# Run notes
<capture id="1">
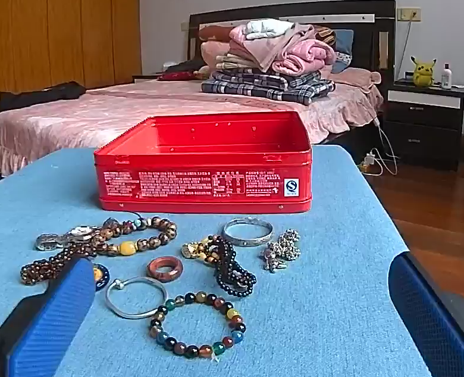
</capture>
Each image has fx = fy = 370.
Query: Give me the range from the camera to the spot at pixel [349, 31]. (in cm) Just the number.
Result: 229.6
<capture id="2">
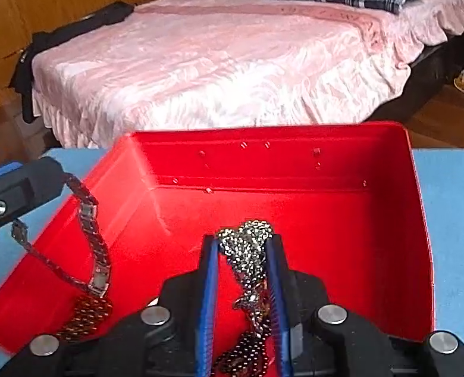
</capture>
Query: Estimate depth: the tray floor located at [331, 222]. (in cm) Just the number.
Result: 28.6
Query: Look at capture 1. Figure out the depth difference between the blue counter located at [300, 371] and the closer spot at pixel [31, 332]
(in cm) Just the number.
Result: 12.0
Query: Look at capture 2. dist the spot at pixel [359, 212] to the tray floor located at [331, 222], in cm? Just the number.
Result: 2.5
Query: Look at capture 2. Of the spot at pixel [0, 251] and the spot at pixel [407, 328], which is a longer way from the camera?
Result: spot at pixel [0, 251]
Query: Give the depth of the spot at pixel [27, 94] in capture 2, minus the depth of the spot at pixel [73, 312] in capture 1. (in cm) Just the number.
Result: 158.6
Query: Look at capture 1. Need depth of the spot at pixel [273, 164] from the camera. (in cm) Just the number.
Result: 37.3
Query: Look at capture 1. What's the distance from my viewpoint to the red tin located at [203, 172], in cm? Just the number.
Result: 38.4
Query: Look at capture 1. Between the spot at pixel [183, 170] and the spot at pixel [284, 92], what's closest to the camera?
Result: spot at pixel [183, 170]
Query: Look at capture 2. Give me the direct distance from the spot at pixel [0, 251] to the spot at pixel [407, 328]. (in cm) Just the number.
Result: 38.0
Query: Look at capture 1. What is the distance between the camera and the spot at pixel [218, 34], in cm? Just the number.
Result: 206.6
